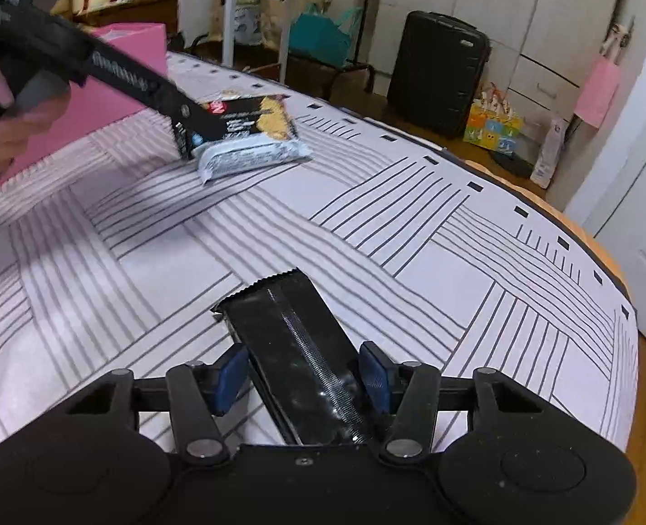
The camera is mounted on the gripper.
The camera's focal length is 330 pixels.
In this image, the depth of the shiny black packet located at column 303, row 363 is roughly 13.5 cm.
From the viewpoint of this photo, the point at column 109, row 477 is 4.0 cm away.
Out of the point at column 157, row 43 and the point at column 345, row 1, closest to the camera is the point at column 157, row 43.
The 3D distance between the point at column 162, row 22 and the shiny black packet located at column 303, row 363 comes to 159.9 cm.
The segment joining the point at column 122, row 74 and the point at column 540, row 163 has a length of 161.1 cm.
